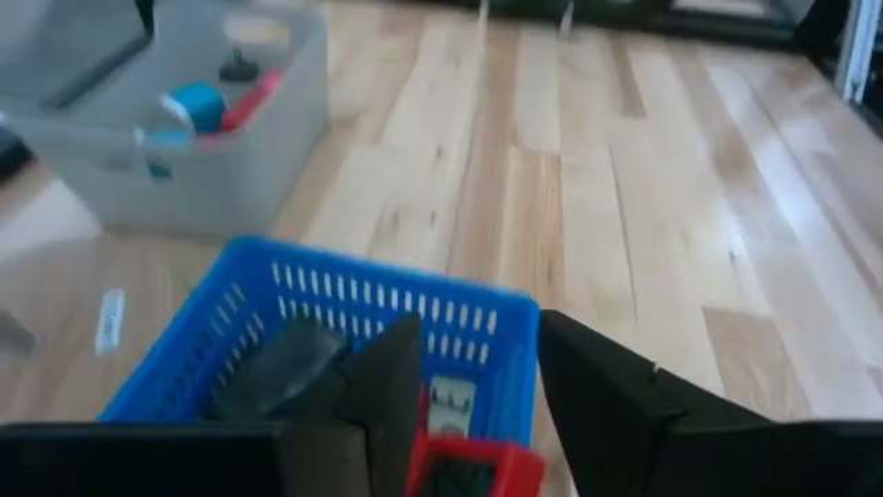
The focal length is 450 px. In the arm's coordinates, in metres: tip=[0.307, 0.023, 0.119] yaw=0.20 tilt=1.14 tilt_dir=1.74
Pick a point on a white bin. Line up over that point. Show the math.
White bin: at (225, 191)
Going straight down, the gripper lands at: (461, 449)
Error right in the image ≈ -0.133 m
Error up in the image ≈ 0.145 m
Image right, in the arm's axes = (cos(yaw), sin(yaw)) = (cos(0.20), sin(0.20)) = (0.980, 0.199)
Image up, in the arm's axes = (-sin(yaw), cos(yaw)) = (-0.199, 0.980)
Move = error right × image right + error up × image up = -0.133 × (0.980, 0.199) + 0.145 × (-0.199, 0.980) = (-0.159, 0.116) m
New position = tip + move = (0.307, 0.023) + (-0.159, 0.116) = (0.148, 0.139) m
Distance to move = √((-0.159)² + 0.116²) = 0.197 m
Already lined up (within 0.02 m)? 0.197 ≥ 0.02, so no
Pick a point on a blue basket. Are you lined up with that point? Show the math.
Blue basket: at (273, 282)
Going straight down, the gripper lands at: (461, 449)
Error right in the image ≈ -0.092 m
Error up in the image ≈ 0.087 m
Image right, in the arm's axes = (cos(yaw), sin(yaw)) = (cos(0.20), sin(0.20)) = (0.980, 0.199)
Image up, in the arm's axes = (-sin(yaw), cos(yaw)) = (-0.199, 0.980)
Move = error right × image right + error up × image up = -0.092 × (0.980, 0.199) + 0.087 × (-0.199, 0.980) = (-0.107, 0.067) m
New position = tip + move = (0.307, 0.023) + (-0.107, 0.067) = (0.200, 0.090) m
Distance to move = √((-0.107)² + 0.067²) = 0.126 m
Lined up (within 0.02 m)? 0.126 ≥ 0.02, so no
